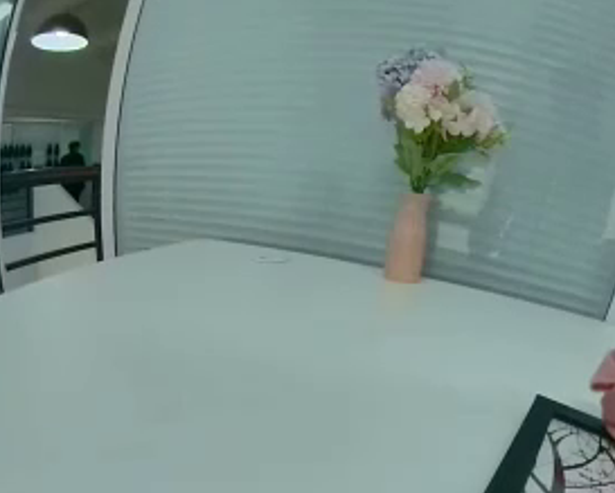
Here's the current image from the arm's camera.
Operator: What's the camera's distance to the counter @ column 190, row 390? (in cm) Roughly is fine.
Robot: ~20 centimetres
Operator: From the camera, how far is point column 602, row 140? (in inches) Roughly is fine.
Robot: ~16 inches
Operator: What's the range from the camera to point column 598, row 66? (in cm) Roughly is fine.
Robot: ~40 centimetres
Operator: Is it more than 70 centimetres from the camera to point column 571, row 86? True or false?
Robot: False
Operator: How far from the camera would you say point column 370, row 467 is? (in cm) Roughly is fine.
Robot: ~13 centimetres
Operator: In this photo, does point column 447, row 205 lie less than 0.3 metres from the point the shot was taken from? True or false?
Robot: False
